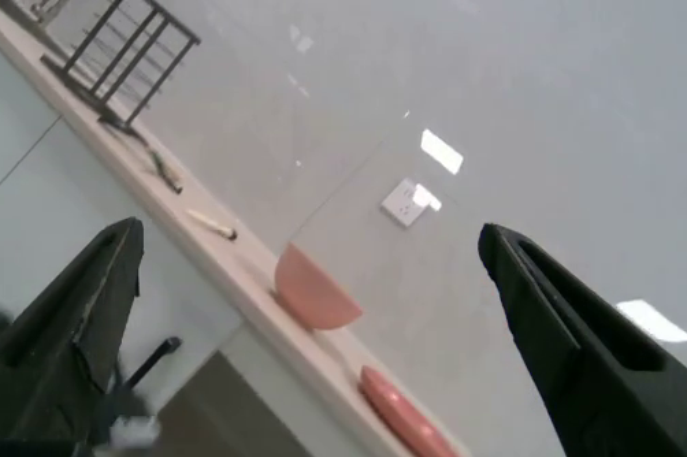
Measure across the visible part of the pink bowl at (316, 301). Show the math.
True size: about 12.3 cm
Edge pixels: (278, 263), (342, 327)
Size in pixels = sqrt((342 - 278)^2 + (327 - 263)^2) = 91 px
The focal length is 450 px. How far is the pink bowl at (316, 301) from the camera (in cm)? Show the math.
Depth = focal length * true size / size in pixels = 450 * 12.3 / 91 = 60.8 cm
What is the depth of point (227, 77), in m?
1.231
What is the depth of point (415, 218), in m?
1.048
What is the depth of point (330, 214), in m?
1.098
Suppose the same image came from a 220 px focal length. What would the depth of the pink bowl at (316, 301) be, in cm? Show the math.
Depth = focal length * true size / size in pixels = 220 * 12.3 / 91 = 29.7 cm
